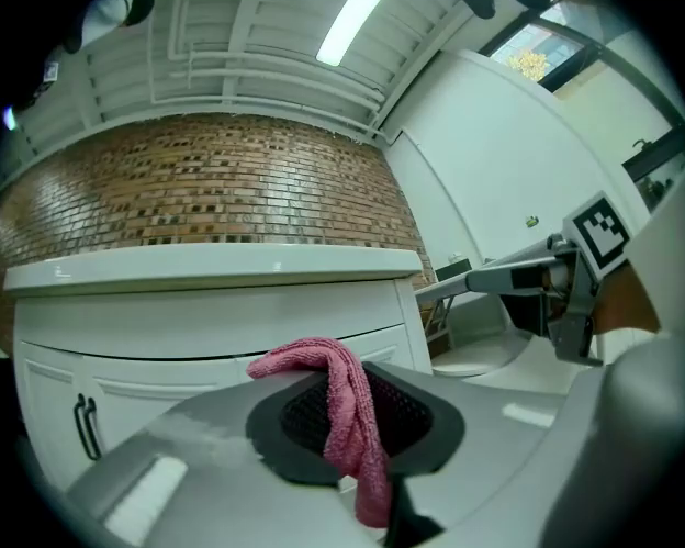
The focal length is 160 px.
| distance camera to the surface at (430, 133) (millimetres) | 1078 |
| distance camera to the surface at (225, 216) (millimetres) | 680 |
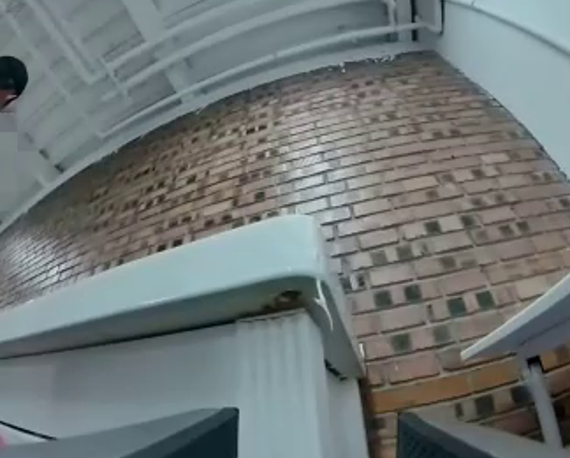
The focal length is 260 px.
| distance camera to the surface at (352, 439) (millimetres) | 366 |
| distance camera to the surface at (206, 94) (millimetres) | 1746 |
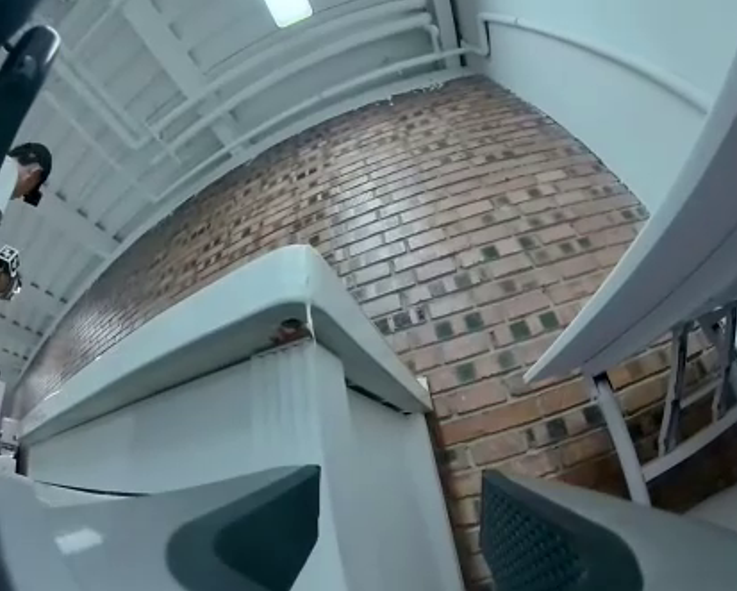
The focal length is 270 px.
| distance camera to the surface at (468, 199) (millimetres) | 823 |
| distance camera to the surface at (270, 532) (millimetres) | 55 |
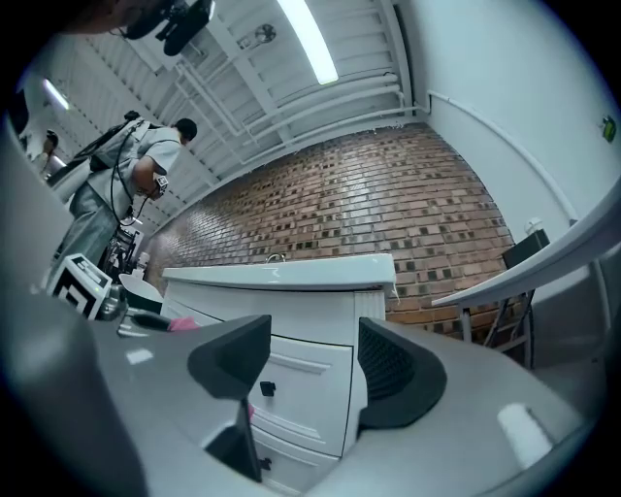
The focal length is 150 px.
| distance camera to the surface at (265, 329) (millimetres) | 83 |
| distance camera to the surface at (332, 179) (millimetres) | 1092 |
